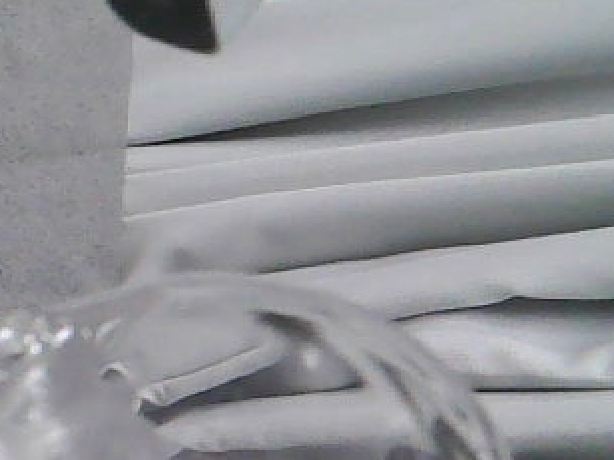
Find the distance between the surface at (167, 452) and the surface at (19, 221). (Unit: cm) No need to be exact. Estimated: 44 centimeters.
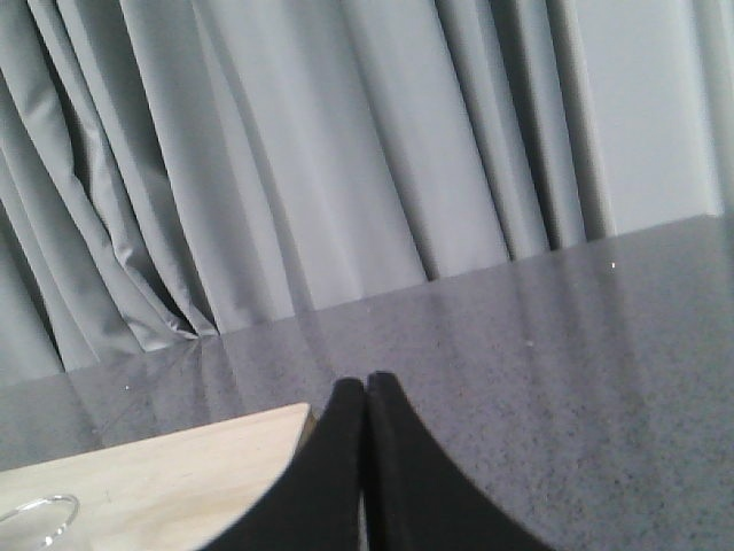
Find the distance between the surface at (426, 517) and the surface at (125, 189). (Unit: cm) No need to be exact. Estimated: 74 centimeters.
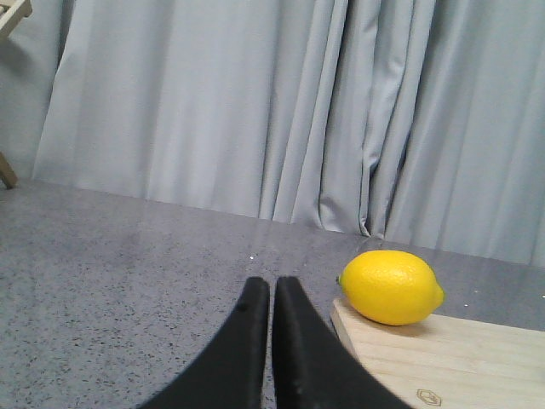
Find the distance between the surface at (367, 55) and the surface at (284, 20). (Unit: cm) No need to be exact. Estimated: 15 centimeters.
